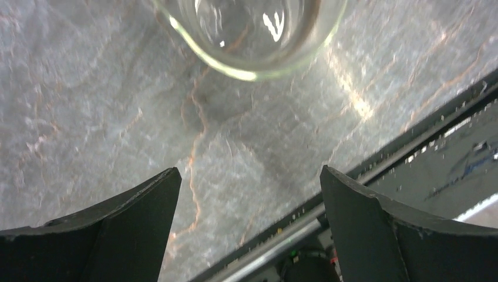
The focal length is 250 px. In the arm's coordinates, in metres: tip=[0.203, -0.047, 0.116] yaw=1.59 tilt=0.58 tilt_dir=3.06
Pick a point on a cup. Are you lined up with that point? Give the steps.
Cup: pixel (256, 38)
Spot straight below the gripper: (243, 127)
Error right in the image ≈ 0.013 m
Error up in the image ≈ 0.082 m
Image right, in the arm's axes = (cos(yaw), sin(yaw)) = (cos(1.59), sin(1.59)) = (-0.019, 1.000)
Image up, in the arm's axes = (-sin(yaw), cos(yaw)) = (-1.000, -0.019)
Move = error right × image right + error up × image up = 0.013 × (-0.019, 1.000) + 0.082 × (-1.000, -0.019) = (-0.082, 0.011) m
Goal = tip + move = (0.203, -0.047) + (-0.082, 0.011) = (0.121, -0.036) m
Distance to move = √((-0.082)² + 0.011²) = 0.083 m
Lined up (within 0.02 m)? 0.083 ≥ 0.02, so no
